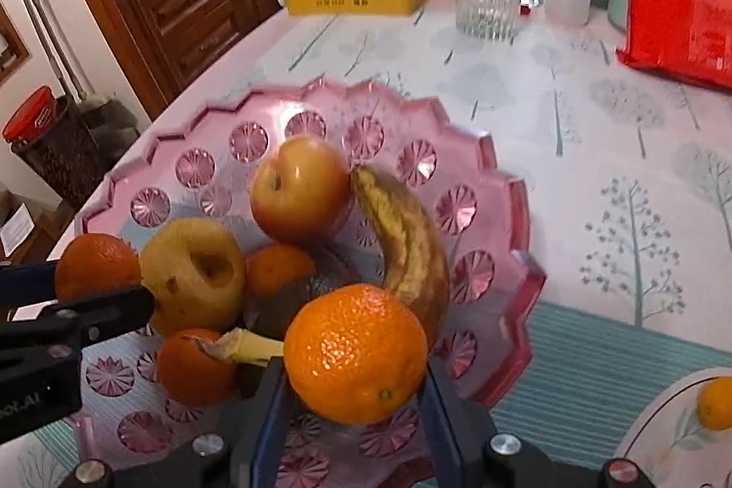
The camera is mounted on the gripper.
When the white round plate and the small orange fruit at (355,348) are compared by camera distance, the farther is the white round plate.
